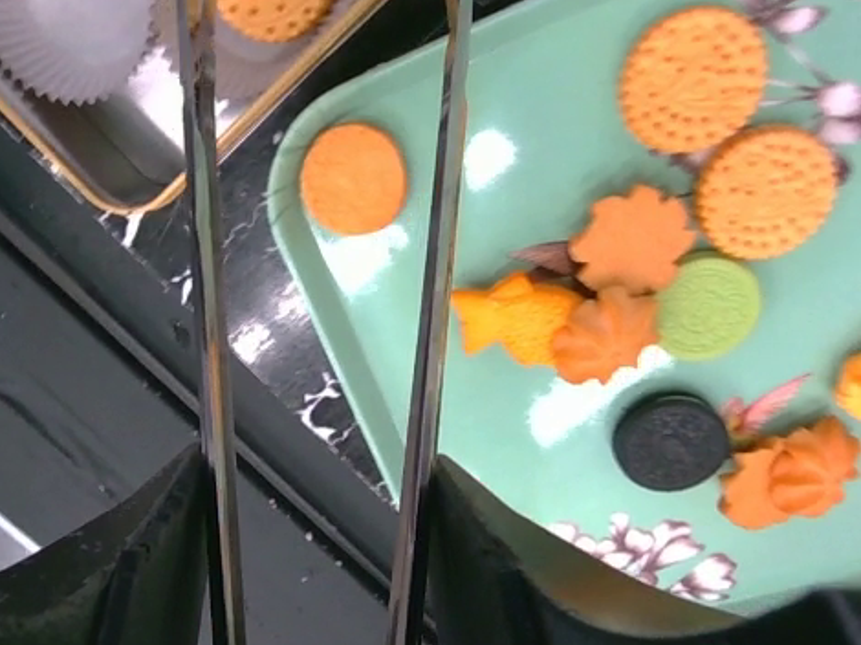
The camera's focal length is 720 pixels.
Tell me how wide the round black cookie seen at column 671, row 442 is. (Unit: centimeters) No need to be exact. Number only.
4
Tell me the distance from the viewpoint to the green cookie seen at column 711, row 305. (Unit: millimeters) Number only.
282
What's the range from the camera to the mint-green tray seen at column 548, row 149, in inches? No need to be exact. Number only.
11
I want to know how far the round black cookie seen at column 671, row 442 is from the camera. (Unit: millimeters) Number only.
305
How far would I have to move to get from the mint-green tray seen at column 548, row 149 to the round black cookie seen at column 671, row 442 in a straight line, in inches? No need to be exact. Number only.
5
